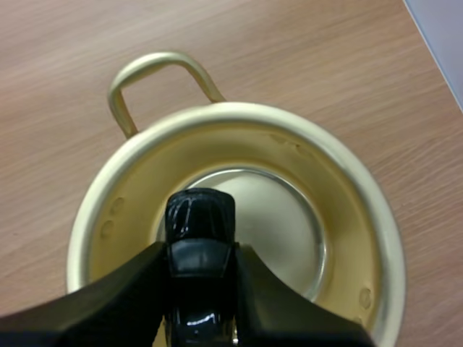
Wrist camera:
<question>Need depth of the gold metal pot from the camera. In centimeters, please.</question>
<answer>It's 19.7 cm away.</answer>
